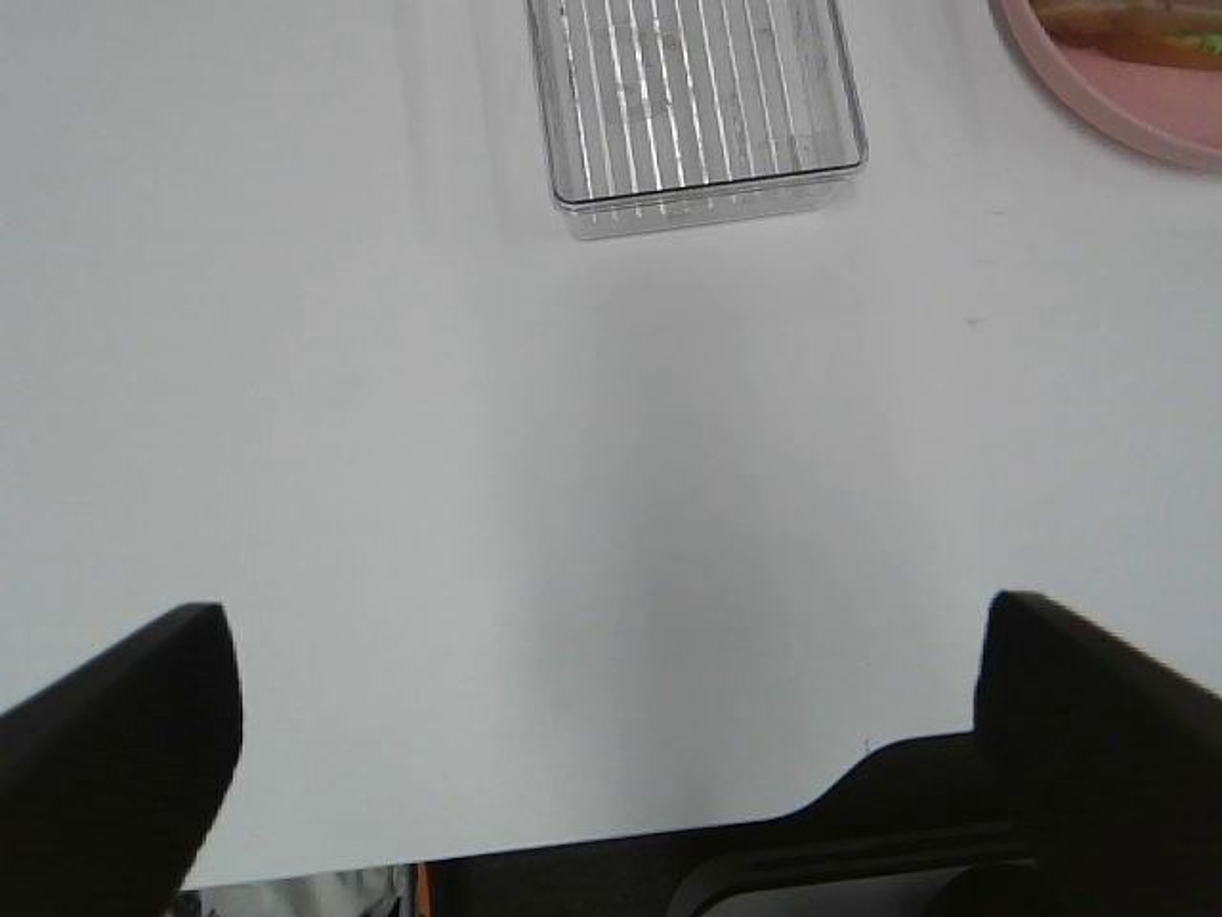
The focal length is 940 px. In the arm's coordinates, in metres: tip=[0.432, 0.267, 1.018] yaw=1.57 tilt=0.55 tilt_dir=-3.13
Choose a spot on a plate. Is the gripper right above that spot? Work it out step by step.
Plate: pixel (1159, 109)
Where the gripper would land: (595, 612)
Gap right in the image ≈ 0.258 m
Gap up in the image ≈ 0.232 m
Image right, in the arm's axes = (cos(yaw), sin(yaw)) = (cos(1.57), sin(1.57)) = (0.001, 1.000)
Image up, in the arm's axes = (-sin(yaw), cos(yaw)) = (-1.000, 0.001)
Move = gap right · image right + gap up · image up = 0.258 · (0.001, 1.000) + 0.232 · (-1.000, 0.001) = (-0.232, 0.258) m
New position = tip + move = (0.432, 0.267) + (-0.232, 0.258) = (0.200, 0.525) m
Distance to move = √((-0.232)² + 0.258²) = 0.347 m
Lined up (within 0.02 m)? 0.347 ≥ 0.02, so no
